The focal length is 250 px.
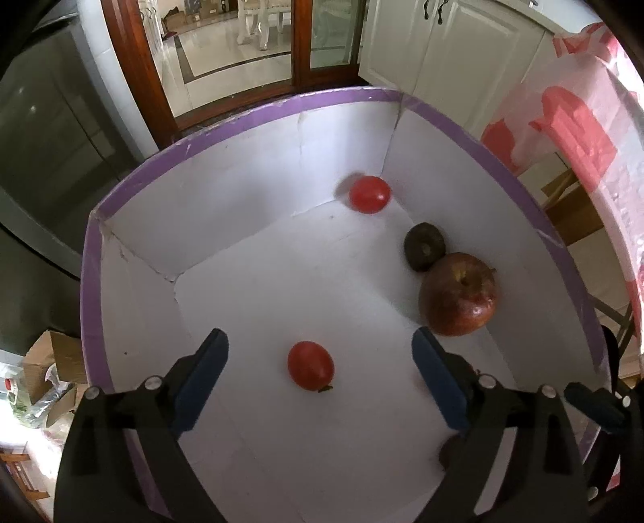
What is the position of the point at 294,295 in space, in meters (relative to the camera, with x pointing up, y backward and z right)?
(-0.025, -0.202, -0.021)

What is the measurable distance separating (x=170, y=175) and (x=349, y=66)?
1396 mm

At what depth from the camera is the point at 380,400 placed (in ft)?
0.555

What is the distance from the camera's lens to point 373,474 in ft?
0.469

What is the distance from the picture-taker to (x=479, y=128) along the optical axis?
63.9cm

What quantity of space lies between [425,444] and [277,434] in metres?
0.122

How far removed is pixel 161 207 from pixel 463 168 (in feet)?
0.705

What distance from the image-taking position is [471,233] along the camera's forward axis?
6.91 inches

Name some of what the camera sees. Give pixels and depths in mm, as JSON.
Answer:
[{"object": "red apple", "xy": [458, 294], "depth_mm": 153}, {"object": "dark round fruit", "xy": [425, 247], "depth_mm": 201}, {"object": "small red tomato", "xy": [310, 365], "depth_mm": 160}]

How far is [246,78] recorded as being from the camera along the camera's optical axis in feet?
3.756

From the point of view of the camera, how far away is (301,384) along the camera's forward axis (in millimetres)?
160

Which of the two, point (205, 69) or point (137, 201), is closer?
point (137, 201)

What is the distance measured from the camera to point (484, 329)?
193 millimetres

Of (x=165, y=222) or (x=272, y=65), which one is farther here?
(x=272, y=65)

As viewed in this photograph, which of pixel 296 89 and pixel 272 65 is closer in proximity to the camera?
pixel 296 89

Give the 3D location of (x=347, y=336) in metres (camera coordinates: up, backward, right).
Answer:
(-0.057, -0.190, 0.021)

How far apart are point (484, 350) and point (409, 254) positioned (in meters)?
0.119

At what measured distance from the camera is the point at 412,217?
9.09 inches
